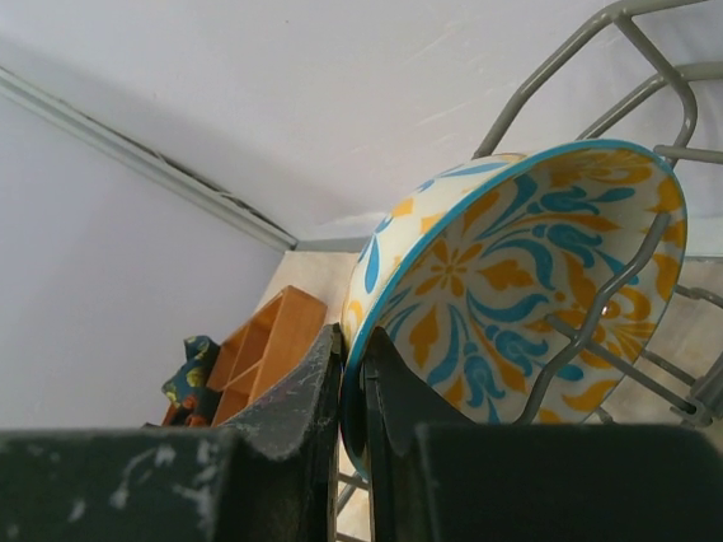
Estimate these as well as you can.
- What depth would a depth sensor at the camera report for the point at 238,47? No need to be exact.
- 331 mm.
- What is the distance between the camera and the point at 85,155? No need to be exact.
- 739 mm.
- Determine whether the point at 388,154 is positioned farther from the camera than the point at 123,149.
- No.
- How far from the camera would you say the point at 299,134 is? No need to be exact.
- 431 mm.
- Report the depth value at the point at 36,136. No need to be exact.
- 715 mm.
